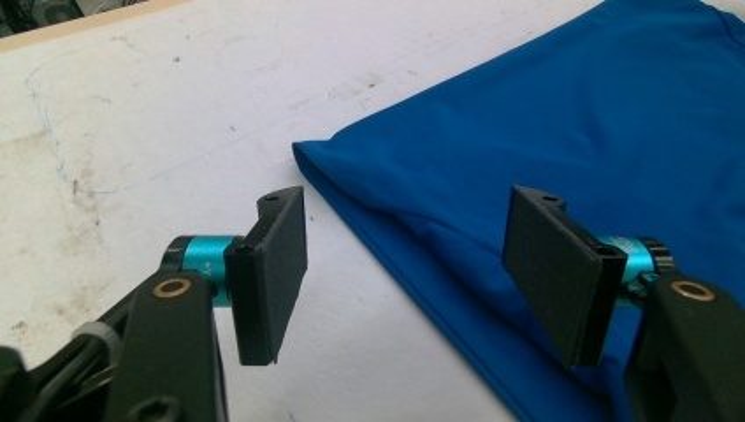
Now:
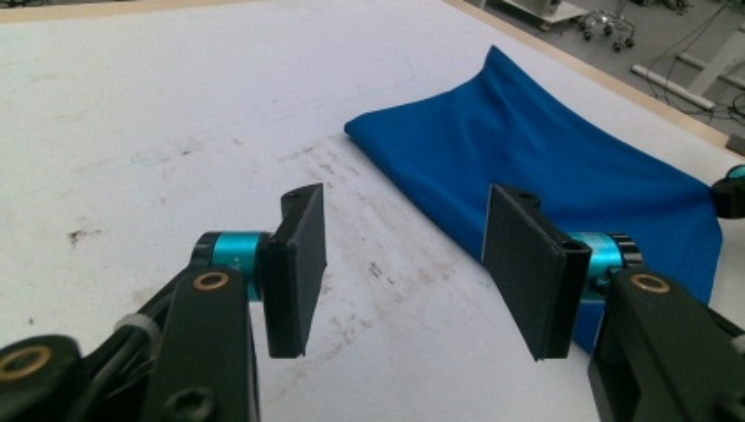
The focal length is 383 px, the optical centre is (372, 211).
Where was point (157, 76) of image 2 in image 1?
[319, 26]
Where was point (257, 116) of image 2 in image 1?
[419, 50]
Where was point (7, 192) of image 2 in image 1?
[249, 128]
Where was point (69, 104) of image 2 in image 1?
[261, 58]
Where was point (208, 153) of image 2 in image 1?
[390, 85]
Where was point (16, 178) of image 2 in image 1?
[250, 118]
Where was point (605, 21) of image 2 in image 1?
out of view
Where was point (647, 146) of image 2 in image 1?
out of view
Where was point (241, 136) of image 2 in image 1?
[412, 67]
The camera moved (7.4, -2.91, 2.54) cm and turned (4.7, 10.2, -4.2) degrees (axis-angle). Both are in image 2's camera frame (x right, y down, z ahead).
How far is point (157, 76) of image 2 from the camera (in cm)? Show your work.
Same point in image 1: (319, 26)
Lens distortion: small
Corrected for the turn = (319, 26) rotated by (-4.7, -10.2, 4.2) degrees = (263, 51)
Parallax in x = 263 - 157 = 106 px
Pixels from centre = 263 - 372 = -109 px
Depth = (focal length · move right - pixels from centre · move ahead) / parallax = (383 · 7.4 - (-109) · 2.54) / 106 = (2834.2 - (-276.86)) / 106 = 3111.06 / 106 = 29.3 cm
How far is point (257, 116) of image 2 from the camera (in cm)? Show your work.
Same point in image 1: (419, 50)
Lens distortion: small
Corrected for the turn = (419, 50) rotated by (-4.7, -10.2, 4.2) degrees = (360, 88)
Parallax in x = 360 - 257 = 103 px
Pixels from centre = 360 - 372 = -12 px
Depth = (focal length · move right - pixels from centre · move ahead) / parallax = (383 · 7.4 - (-12) · 2.54) / 103 = (2834.2 - (-30.48)) / 103 = 2864.68 / 103 = 27.8 cm
